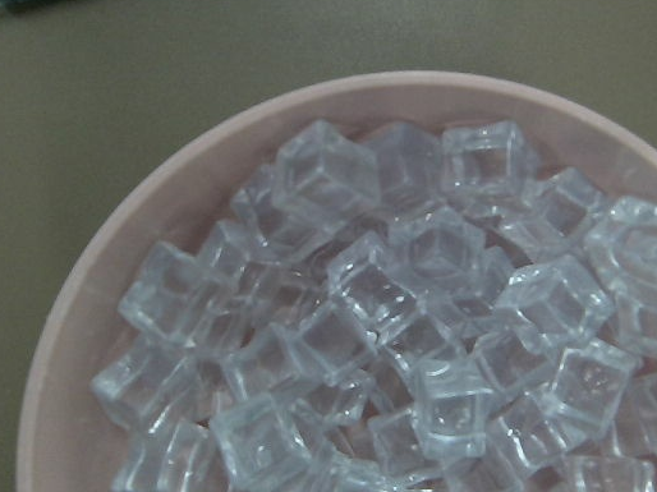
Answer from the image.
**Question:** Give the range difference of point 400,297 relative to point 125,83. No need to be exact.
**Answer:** -2 inches

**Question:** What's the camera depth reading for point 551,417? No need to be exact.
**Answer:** 7 inches

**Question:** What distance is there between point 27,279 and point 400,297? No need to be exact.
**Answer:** 6 inches

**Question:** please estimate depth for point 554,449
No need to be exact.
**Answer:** 7 inches

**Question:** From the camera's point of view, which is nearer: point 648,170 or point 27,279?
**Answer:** Point 648,170

